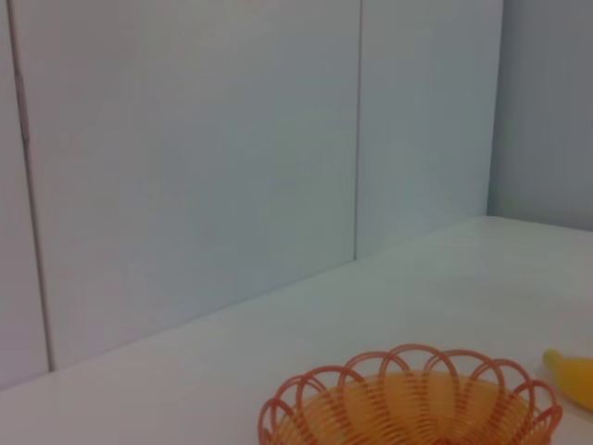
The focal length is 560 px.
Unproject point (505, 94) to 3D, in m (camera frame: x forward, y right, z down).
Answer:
(0.938, 0.354, -0.216)

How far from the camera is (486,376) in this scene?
429 millimetres

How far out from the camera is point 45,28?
1.266 feet

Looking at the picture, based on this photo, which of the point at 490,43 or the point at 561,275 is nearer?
the point at 561,275

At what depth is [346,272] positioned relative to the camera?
67.5cm

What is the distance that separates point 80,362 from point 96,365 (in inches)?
0.56

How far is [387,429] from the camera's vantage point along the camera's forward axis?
35.3cm

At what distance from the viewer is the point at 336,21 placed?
0.60 meters

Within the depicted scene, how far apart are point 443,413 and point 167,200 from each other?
276 millimetres

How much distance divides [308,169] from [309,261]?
108 mm

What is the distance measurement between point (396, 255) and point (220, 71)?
1.179ft

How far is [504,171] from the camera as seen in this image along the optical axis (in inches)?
37.81

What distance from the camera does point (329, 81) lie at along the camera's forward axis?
0.61 metres

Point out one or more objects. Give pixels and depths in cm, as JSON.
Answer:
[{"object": "panelled wall", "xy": [185, 140], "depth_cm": 48.6}]

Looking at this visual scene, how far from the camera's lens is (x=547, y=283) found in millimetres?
642

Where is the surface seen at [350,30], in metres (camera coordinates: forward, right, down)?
(0.622, 0.066, -0.214)

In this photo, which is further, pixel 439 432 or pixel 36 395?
pixel 36 395

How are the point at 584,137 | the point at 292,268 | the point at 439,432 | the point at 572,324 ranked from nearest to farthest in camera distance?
1. the point at 439,432
2. the point at 572,324
3. the point at 292,268
4. the point at 584,137
